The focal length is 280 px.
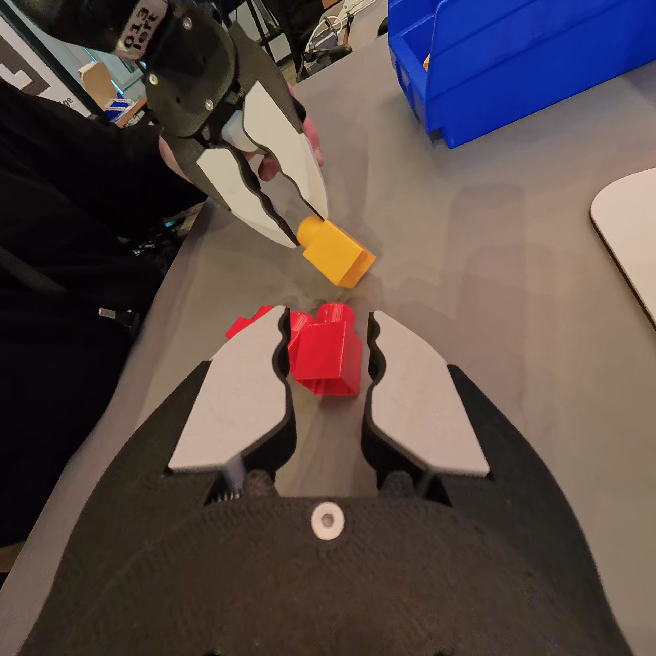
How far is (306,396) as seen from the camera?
0.19 meters

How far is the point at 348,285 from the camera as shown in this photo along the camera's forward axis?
0.21m

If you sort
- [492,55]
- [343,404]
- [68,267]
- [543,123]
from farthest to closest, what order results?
[68,267] → [543,123] → [492,55] → [343,404]

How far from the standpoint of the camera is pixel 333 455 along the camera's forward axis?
16.2cm

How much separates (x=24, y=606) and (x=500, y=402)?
0.35 m

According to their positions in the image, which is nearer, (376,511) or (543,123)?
(376,511)

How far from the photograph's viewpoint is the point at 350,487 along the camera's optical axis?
149mm

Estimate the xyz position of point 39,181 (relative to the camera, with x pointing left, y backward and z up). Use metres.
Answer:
(0.305, -0.290, 0.155)

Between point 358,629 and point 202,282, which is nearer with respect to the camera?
point 358,629

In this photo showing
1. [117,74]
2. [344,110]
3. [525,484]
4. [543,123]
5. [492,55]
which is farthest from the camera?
[117,74]

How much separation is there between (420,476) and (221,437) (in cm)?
4.9

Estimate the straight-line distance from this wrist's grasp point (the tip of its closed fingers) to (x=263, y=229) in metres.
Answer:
0.11

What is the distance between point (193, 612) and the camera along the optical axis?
0.04 meters

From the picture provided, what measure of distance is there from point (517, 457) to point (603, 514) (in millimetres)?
86

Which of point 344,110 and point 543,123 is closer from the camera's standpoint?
point 543,123

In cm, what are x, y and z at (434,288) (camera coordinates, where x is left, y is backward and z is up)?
(-7.4, -19.2, 2.7)

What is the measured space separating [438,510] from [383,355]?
52 millimetres

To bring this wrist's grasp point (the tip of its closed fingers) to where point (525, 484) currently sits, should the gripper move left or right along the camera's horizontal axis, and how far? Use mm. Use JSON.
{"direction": "right", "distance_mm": 42}

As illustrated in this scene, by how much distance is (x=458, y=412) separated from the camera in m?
0.08

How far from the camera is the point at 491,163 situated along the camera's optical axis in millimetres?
230

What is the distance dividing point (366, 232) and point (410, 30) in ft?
0.92

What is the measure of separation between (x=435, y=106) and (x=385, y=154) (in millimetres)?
81

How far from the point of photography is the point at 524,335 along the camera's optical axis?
15.2 cm

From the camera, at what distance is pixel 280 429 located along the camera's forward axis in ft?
0.23

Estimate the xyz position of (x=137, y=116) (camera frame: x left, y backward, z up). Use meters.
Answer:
(1.644, -2.376, 1.827)

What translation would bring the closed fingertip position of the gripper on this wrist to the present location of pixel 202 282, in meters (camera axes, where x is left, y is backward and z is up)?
(0.150, -0.182, 0.046)

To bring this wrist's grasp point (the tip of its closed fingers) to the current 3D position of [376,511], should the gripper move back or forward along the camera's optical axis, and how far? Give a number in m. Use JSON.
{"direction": "back", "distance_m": 0.093}
